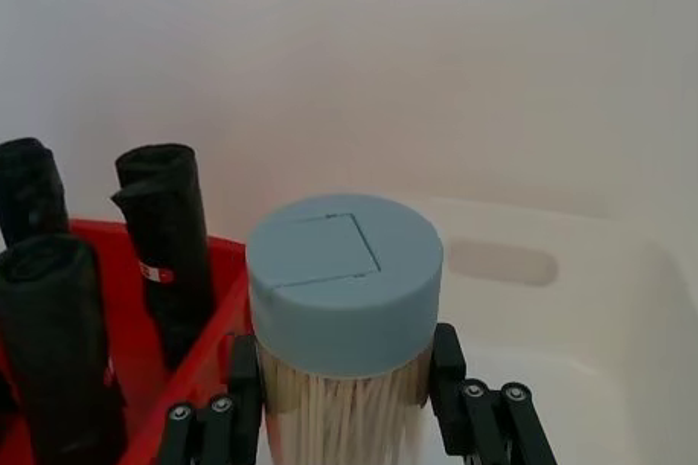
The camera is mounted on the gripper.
The distance between the lens and the pale blue lid @ (343, 267) is 13 cm.
Edge to edge, the pale blue lid @ (343, 267) spans 4 cm.
